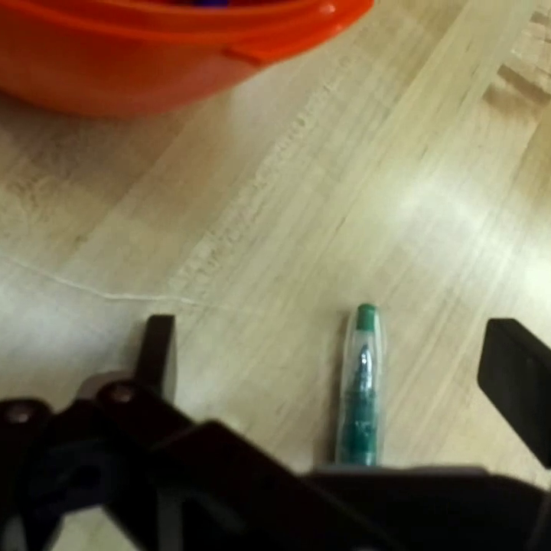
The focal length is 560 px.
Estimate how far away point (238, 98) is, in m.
0.19
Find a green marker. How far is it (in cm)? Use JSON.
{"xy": [360, 386], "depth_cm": 17.8}
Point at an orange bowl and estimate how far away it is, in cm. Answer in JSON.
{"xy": [104, 68], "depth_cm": 10.8}
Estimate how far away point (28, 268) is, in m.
0.16
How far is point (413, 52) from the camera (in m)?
0.22
